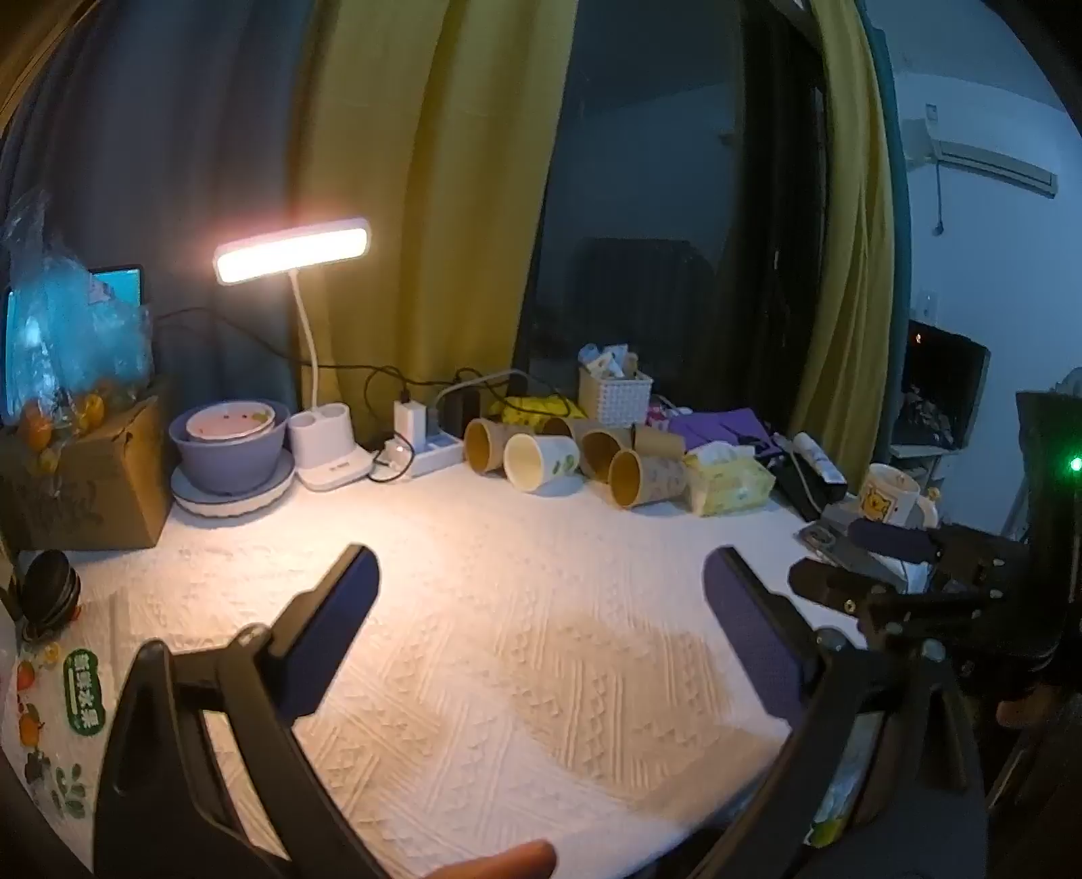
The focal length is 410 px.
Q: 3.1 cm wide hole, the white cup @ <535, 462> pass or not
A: No.
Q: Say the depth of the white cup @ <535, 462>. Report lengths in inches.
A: 20 in.
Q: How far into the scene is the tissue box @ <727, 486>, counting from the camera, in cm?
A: 49 cm.
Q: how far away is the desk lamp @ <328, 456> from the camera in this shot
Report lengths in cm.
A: 51 cm.
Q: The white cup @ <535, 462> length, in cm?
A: 10 cm.
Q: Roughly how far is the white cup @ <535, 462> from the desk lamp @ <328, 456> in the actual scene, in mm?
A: 277 mm.
